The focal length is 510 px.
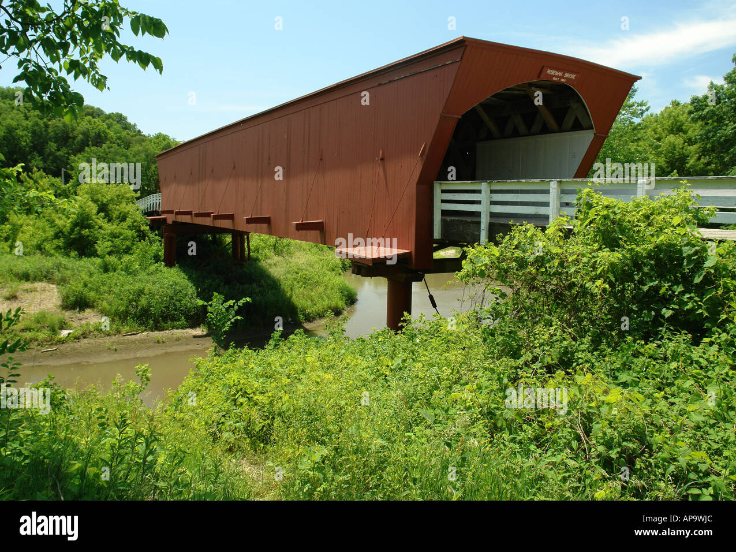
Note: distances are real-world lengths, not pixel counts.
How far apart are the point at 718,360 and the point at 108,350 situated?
16.7 metres

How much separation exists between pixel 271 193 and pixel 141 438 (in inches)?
384

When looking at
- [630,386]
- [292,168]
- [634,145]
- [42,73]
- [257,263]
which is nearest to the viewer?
[42,73]

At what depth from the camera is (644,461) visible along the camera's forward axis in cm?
365

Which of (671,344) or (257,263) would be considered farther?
(257,263)

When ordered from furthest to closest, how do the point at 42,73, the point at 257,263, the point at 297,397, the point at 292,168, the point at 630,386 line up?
the point at 257,263 → the point at 292,168 → the point at 297,397 → the point at 630,386 → the point at 42,73

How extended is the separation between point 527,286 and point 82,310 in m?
17.2

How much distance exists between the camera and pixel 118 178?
1134 inches

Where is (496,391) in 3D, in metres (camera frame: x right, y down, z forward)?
(1.21, 1.09, 4.82)

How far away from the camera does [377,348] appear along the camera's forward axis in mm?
7465

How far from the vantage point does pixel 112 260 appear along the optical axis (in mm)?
21129

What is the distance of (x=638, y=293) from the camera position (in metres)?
5.19

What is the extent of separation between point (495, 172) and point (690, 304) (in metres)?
7.20

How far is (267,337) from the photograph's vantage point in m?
18.1

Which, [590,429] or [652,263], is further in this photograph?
[652,263]

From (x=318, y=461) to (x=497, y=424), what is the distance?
164 centimetres

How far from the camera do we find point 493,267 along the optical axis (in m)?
5.87

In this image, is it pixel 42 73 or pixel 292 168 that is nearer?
pixel 42 73

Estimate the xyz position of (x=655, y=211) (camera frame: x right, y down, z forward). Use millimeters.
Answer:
(2903, -656, 5168)

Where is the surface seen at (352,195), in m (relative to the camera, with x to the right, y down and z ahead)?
(-0.30, -1.55, 9.83)

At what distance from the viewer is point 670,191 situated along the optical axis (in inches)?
221

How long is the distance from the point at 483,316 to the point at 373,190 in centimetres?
371
